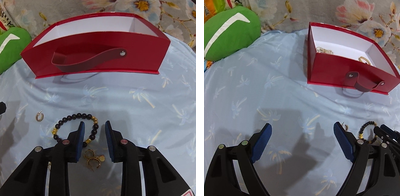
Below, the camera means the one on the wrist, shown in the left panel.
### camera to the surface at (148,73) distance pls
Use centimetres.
19.0

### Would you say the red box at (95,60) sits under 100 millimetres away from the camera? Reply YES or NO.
NO

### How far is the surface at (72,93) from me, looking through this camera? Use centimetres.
17.2

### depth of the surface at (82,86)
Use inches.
7.1

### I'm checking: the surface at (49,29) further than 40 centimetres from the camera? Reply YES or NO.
NO

